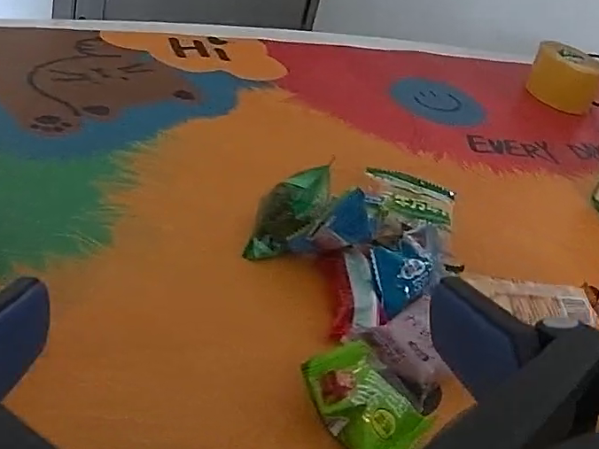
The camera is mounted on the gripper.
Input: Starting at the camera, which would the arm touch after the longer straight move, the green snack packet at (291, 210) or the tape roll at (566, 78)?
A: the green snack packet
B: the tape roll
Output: B: the tape roll
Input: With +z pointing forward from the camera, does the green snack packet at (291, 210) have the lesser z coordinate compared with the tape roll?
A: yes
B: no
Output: A: yes
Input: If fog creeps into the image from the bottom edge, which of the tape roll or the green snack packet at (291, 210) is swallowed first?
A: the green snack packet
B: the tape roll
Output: A: the green snack packet
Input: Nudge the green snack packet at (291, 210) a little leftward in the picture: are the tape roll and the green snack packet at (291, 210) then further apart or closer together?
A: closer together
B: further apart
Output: B: further apart
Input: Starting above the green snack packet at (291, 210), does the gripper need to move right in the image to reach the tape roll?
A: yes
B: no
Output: A: yes
